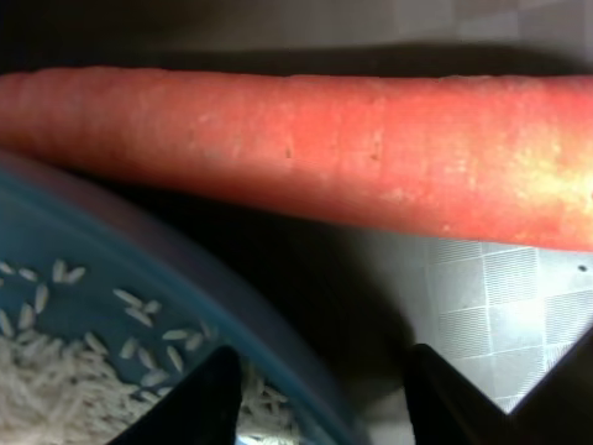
> what is distance between the spot at [454, 299] and the spot at [415, 299]
Report lengths in centimeters. Return JSON.
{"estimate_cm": 1}
> What's the camera depth reading for the spot at [535, 118] (centimeters)? Return JSON.
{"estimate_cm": 6}
> Give me the depth of the spot at [100, 338]. Report lengths in centimeters. Return JSON.
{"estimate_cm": 9}
